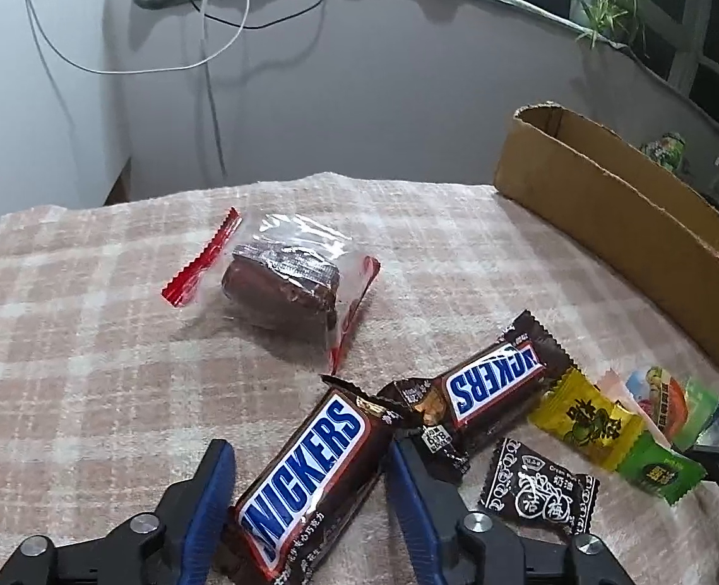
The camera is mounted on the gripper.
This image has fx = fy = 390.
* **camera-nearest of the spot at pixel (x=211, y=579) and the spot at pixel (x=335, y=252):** spot at pixel (x=211, y=579)
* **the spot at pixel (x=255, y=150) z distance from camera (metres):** 0.600
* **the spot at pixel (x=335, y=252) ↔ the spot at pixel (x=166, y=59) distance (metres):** 0.526
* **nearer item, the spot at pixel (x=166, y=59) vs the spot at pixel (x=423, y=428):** spot at pixel (x=423, y=428)
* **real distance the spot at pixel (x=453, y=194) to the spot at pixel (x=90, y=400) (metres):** 0.246
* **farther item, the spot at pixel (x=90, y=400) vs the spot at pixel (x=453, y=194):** spot at pixel (x=453, y=194)
